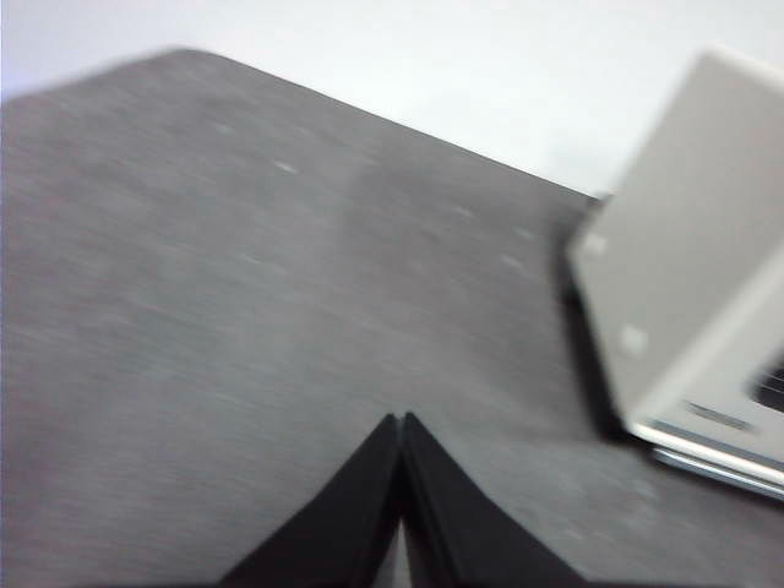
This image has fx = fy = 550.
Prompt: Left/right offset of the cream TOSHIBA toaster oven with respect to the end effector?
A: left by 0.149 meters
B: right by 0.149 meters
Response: B

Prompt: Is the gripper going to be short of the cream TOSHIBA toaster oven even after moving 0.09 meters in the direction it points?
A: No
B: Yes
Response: B

